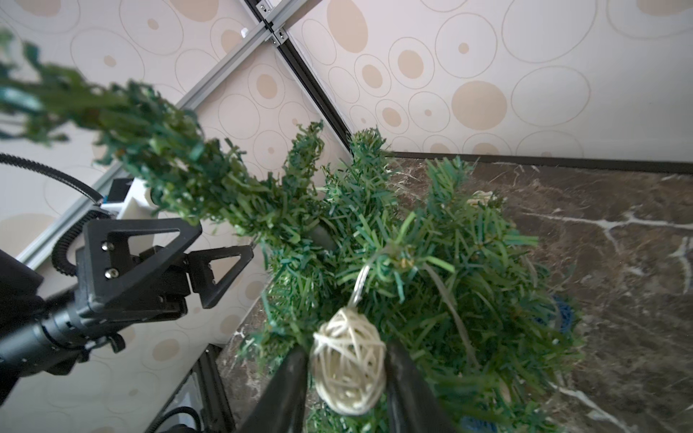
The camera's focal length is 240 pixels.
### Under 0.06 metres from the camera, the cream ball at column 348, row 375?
No.

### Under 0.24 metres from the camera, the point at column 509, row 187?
No.

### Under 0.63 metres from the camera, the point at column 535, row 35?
Yes.

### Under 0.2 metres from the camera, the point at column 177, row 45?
No.

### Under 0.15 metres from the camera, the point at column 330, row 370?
Yes.

